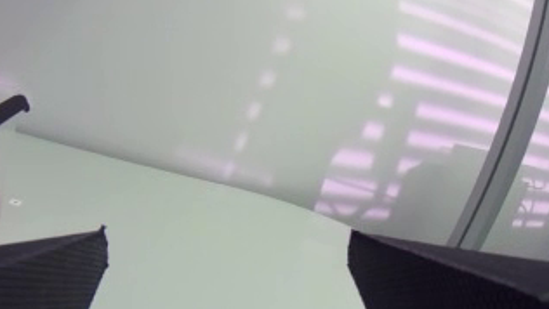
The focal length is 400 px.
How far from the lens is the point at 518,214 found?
99.7cm

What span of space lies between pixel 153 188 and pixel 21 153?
0.263m

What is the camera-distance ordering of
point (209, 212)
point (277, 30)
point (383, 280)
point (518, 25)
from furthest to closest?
point (518, 25), point (277, 30), point (209, 212), point (383, 280)

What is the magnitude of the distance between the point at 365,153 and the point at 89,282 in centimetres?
81.2

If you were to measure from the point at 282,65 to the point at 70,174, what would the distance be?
451 mm

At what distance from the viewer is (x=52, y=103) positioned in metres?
0.714

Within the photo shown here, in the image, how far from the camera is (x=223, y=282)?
50.3 centimetres

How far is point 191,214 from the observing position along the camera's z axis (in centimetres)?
64.6

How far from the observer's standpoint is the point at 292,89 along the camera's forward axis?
0.785 m

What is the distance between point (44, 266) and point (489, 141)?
1.031 meters

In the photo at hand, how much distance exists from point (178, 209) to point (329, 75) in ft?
1.303

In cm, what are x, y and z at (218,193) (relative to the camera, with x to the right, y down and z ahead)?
(-10.8, 7.6, 75.8)

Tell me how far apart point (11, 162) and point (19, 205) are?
5.87 inches

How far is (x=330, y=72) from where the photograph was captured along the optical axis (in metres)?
0.786

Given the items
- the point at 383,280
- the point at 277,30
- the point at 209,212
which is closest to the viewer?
the point at 383,280

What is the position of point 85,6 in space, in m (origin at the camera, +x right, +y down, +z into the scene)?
(-0.360, -0.288, 0.664)

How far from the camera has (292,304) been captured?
501 millimetres

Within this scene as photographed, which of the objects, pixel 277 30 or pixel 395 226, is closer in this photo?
pixel 277 30

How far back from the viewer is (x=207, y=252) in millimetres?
555

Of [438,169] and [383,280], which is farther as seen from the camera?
[438,169]

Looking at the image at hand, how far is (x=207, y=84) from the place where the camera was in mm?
755

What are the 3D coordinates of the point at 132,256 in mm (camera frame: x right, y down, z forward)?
(-185, 136, 488)

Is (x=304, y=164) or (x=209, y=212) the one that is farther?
(x=304, y=164)
